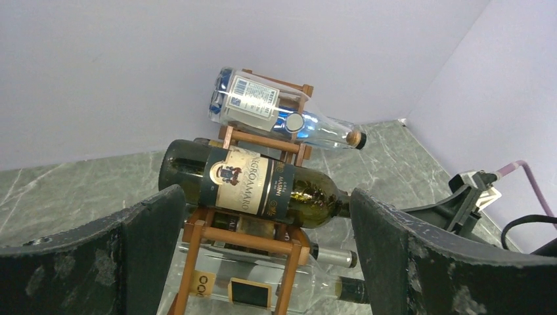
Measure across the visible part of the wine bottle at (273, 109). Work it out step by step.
Real size ≈ 25.2 cm
Endpoints: (213, 92), (366, 137)
Apparent size = √((366 - 213)² + (137 - 92)²) = 159 px
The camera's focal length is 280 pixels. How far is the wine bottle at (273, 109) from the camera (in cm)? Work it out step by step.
Depth = focal length × real size / apparent size = 280 × 25.2 / 159 = 44.4 cm
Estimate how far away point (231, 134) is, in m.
0.391
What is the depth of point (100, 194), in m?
0.530
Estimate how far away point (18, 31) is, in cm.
39.4
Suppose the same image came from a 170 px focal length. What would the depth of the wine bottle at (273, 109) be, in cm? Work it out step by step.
Depth = focal length × real size / apparent size = 170 × 25.2 / 159 = 26.9 cm
